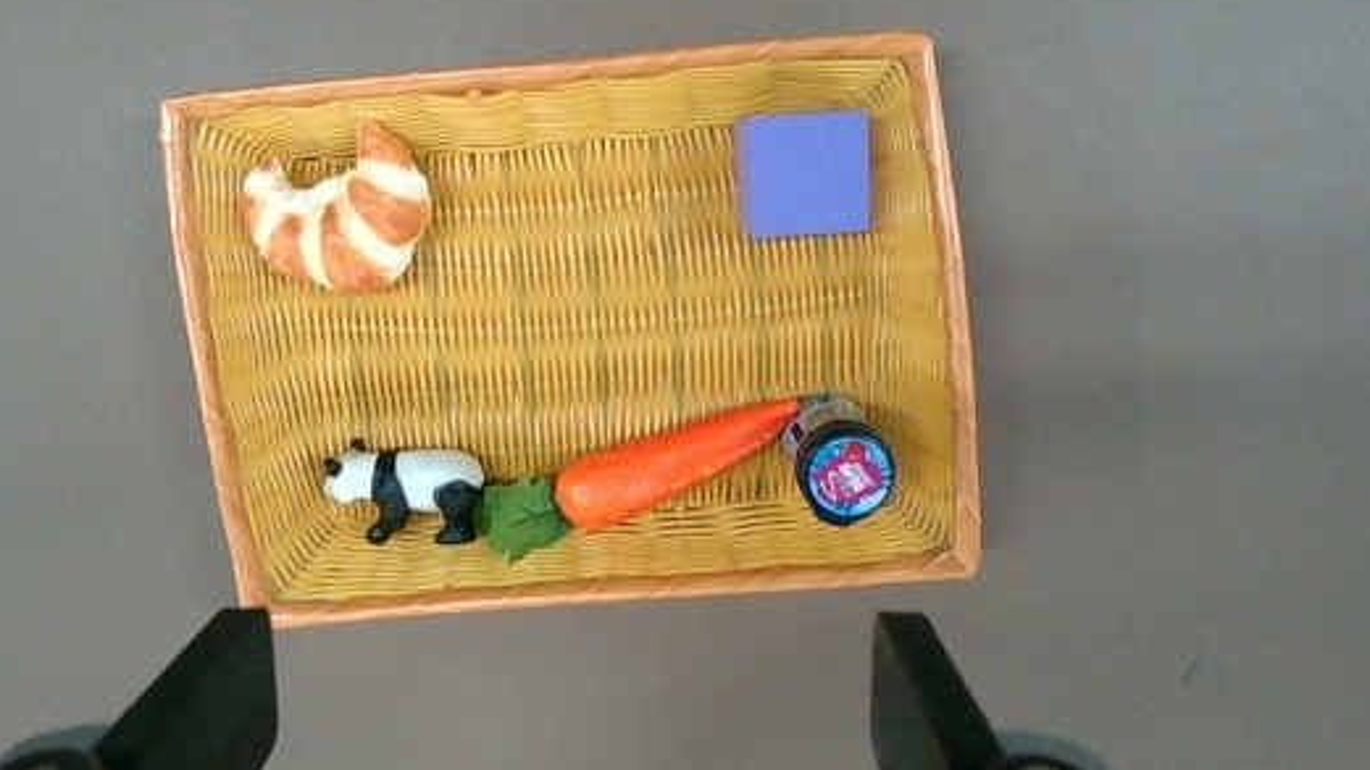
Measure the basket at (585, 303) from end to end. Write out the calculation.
True span: about 39.5 cm
Endpoints: (195, 366), (962, 300)
Span in pixels = sqrt((962 - 195)^2 + (366 - 300)^2) = 770 px
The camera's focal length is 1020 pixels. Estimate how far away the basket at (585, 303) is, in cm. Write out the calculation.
Depth = focal length * true span / span in pixels = 1020 * 39.5 / 770 = 52.3 cm
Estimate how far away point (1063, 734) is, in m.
0.604
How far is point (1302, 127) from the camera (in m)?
0.567
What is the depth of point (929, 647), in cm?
13.7
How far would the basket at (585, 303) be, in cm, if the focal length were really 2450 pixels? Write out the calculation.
Depth = focal length * true span / span in pixels = 2450 * 39.5 / 770 = 125.7 cm
